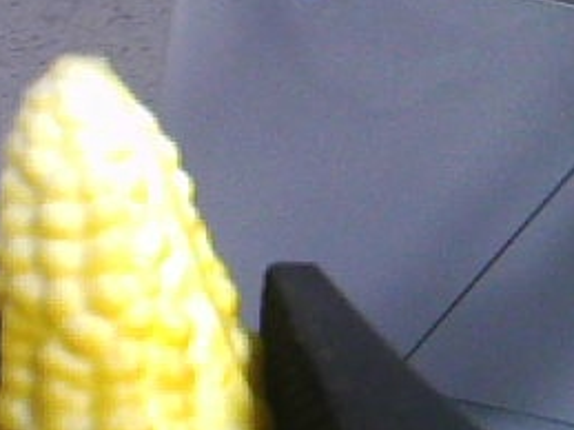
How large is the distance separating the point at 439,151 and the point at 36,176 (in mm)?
896

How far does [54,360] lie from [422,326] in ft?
3.85

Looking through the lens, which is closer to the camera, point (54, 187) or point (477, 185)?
point (54, 187)

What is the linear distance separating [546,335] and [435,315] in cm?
11.9

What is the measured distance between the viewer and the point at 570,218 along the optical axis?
1062 millimetres

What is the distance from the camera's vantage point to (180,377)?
9.6cm

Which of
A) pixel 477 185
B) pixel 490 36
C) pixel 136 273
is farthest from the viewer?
pixel 477 185

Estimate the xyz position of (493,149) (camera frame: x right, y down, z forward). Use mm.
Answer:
(175, -58, 979)

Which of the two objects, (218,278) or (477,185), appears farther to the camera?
(477,185)

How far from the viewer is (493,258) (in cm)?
112.7

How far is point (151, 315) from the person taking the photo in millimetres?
97

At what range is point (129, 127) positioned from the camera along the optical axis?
4.16 inches

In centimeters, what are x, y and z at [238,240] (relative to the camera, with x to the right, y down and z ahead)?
(-4.8, 2.5, 111.3)

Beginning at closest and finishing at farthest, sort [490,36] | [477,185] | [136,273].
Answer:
[136,273] < [490,36] < [477,185]

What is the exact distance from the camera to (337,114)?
940 millimetres

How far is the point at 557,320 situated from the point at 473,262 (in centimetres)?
14.2

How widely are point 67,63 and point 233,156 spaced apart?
2.903 ft

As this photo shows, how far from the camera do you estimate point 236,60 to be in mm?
887

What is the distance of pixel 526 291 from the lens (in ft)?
3.86

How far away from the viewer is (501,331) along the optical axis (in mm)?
1247

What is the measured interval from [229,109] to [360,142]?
119mm

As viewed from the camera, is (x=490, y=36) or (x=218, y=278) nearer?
(x=218, y=278)

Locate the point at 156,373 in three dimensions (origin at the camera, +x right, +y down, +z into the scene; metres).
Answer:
(-0.011, 0.013, 0.095)
